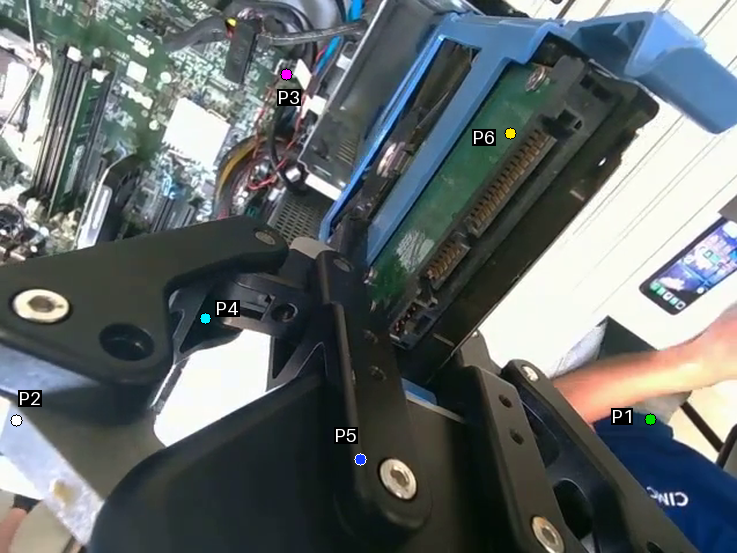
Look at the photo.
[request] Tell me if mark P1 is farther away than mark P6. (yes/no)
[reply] Yes.
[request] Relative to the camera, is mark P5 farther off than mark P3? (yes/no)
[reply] No.
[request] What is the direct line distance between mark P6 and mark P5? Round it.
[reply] 0.07 m.
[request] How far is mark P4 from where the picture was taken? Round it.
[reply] 0.10 m.
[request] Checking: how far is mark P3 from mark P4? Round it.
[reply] 0.33 m.
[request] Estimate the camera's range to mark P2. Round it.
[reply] 0.06 m.
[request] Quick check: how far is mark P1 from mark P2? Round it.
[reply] 1.14 m.
